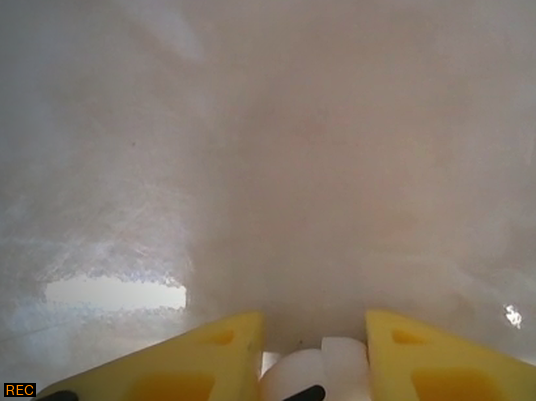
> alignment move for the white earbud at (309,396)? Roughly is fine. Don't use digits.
One millimetre to the left / four millimetres down
